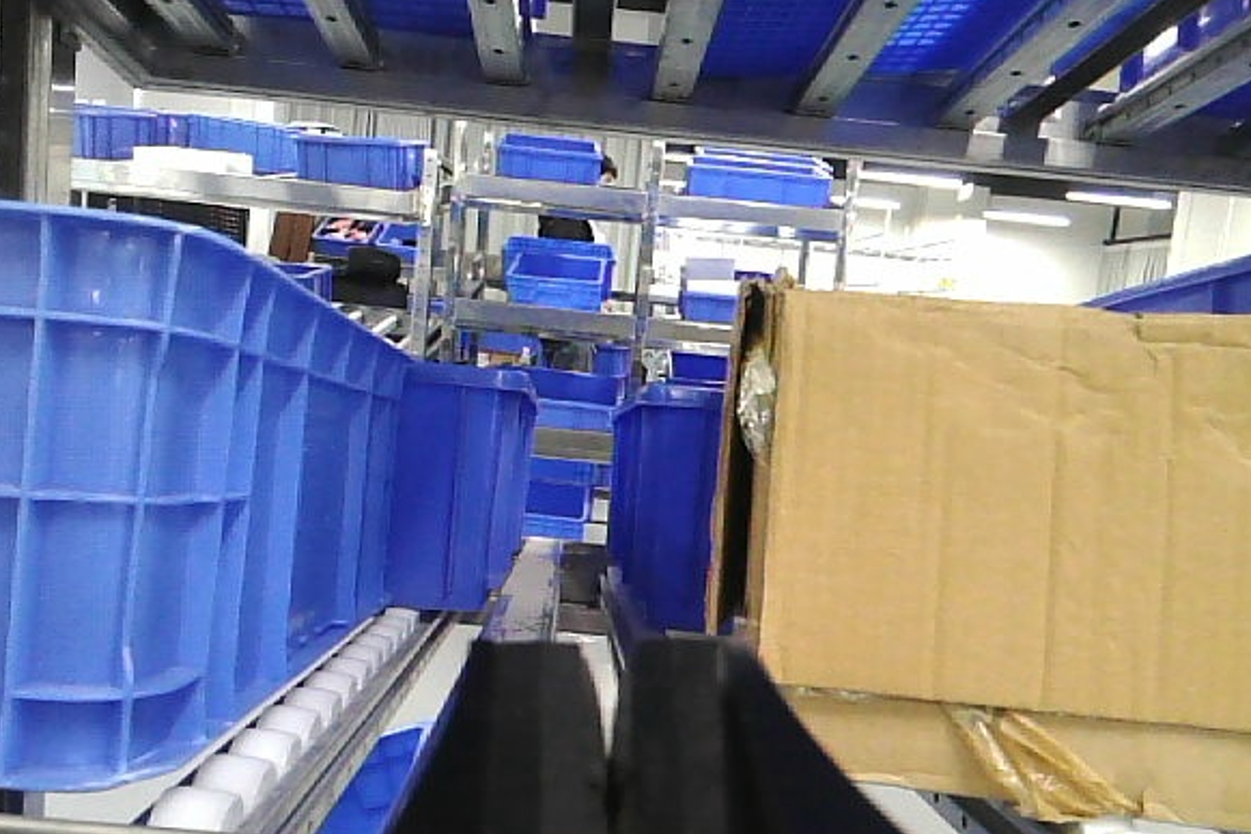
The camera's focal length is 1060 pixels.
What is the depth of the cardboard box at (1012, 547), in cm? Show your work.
Physical size ≈ 18.5 cm
Edges: (998, 793), (1026, 307)
Size in pixels = √((1026 - 998)² + (793 - 307)²) = 487 px
Depth = focal length × physical size / size in pixels = 1060 × 18.5 / 487 = 40.3 cm
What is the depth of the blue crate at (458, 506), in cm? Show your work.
Physical size ≈ 17.0 cm
Edges: (448, 609), (472, 366)
Size in pixels = √((472 - 448)² + (609 - 366)²) = 244 px
Depth = focal length × physical size / size in pixels = 1060 × 17.0 / 244 = 73.9 cm
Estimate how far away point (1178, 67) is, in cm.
102.1
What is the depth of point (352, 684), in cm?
51.7
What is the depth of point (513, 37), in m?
0.980
